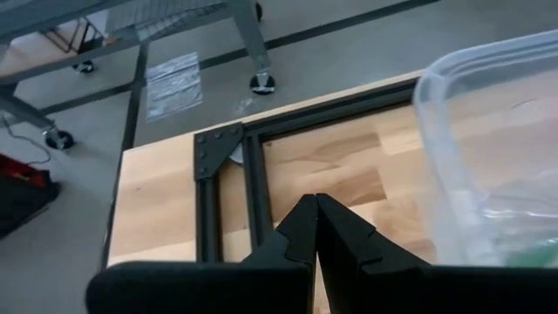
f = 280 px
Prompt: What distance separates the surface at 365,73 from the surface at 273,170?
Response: 122.5 cm.

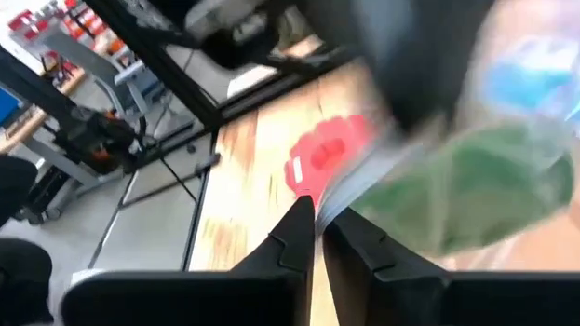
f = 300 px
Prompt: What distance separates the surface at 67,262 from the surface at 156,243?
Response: 107.3 cm.

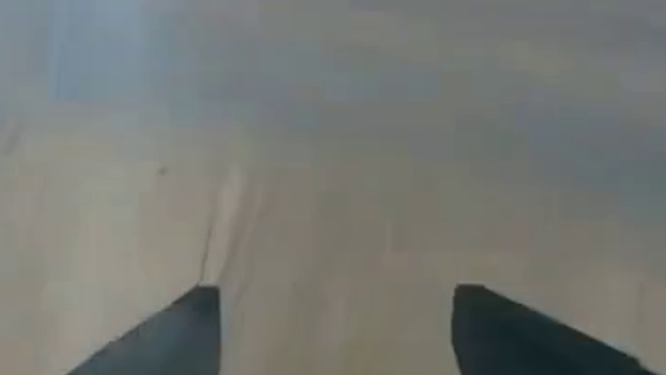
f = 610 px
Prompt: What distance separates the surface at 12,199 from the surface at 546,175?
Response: 18.5 cm.

